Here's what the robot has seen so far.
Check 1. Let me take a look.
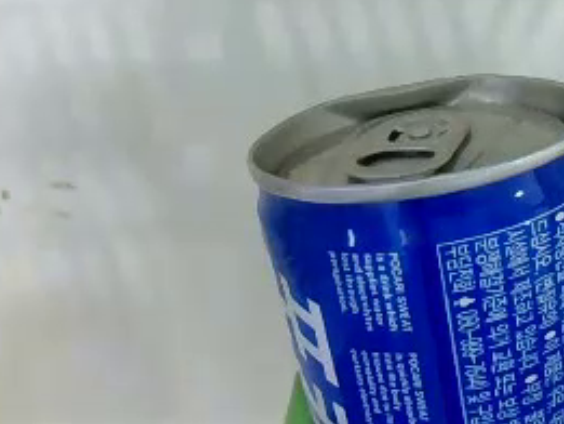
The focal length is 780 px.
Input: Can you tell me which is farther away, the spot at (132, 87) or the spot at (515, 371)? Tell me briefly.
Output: The spot at (132, 87).
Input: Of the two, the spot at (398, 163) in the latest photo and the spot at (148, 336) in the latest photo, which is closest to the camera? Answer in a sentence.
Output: The spot at (398, 163) in the latest photo is closer to the camera.
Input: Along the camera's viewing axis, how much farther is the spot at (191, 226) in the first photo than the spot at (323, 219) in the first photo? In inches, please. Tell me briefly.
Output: 5.5 inches farther.
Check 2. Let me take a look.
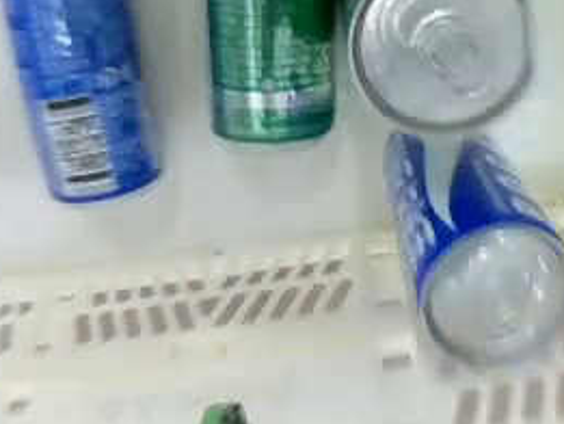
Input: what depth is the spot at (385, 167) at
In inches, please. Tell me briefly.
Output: About 13.8 inches from the camera.
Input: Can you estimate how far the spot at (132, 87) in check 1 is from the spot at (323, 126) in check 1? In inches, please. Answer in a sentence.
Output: They're about 4.6 inches apart.
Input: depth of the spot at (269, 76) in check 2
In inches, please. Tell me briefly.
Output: 11.4 inches, roughly.
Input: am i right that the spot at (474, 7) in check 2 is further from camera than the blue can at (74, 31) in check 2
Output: No
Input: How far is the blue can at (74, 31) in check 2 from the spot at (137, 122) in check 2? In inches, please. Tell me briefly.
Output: approx 1.8 inches
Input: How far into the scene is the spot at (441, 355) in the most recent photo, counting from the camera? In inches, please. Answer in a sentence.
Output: I'd estimate 10.9 inches.
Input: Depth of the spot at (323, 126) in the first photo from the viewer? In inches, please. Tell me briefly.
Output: About 4.7 inches from the camera.
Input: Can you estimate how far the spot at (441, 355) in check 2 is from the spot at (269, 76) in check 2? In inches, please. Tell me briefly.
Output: About 4.8 inches.
